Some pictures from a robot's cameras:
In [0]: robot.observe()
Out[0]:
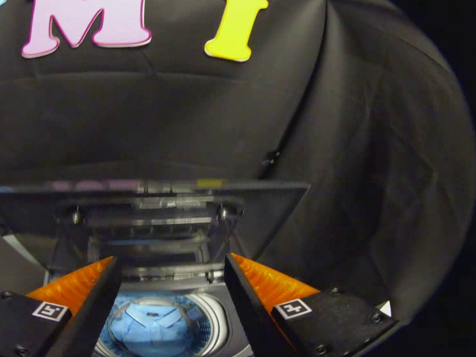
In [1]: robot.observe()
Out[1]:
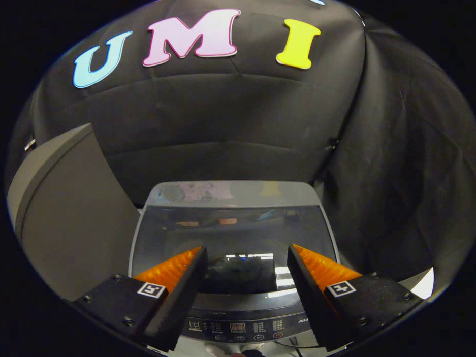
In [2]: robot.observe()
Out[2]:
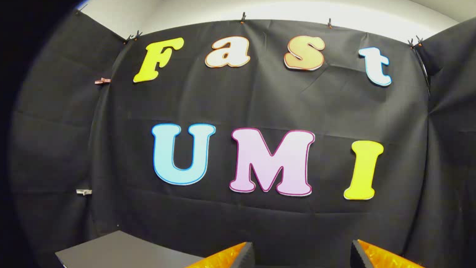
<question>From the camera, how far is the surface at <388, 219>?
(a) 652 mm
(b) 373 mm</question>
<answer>(a) 652 mm</answer>
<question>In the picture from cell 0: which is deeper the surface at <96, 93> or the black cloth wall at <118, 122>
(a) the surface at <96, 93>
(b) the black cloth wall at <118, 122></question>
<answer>(b) the black cloth wall at <118, 122></answer>
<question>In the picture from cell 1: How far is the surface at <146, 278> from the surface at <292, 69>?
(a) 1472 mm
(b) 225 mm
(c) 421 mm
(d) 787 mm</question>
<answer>(d) 787 mm</answer>
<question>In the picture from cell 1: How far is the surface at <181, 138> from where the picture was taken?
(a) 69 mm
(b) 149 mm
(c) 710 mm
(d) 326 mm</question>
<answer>(c) 710 mm</answer>
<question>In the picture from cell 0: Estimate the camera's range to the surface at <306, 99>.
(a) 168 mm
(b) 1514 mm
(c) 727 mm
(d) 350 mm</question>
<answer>(c) 727 mm</answer>
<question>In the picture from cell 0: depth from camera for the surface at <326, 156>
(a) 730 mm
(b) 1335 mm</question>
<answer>(a) 730 mm</answer>
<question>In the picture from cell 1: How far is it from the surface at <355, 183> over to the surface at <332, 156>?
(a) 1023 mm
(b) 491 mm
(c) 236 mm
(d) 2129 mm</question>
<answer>(c) 236 mm</answer>
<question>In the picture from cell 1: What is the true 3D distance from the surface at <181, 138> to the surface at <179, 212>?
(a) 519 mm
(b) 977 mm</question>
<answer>(a) 519 mm</answer>
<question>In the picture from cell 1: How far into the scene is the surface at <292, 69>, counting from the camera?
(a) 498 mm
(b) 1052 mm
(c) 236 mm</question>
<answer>(a) 498 mm</answer>
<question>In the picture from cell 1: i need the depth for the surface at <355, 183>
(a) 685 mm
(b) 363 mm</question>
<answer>(a) 685 mm</answer>
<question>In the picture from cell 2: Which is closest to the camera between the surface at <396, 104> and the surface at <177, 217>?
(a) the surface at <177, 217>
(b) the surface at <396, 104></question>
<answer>(b) the surface at <396, 104></answer>
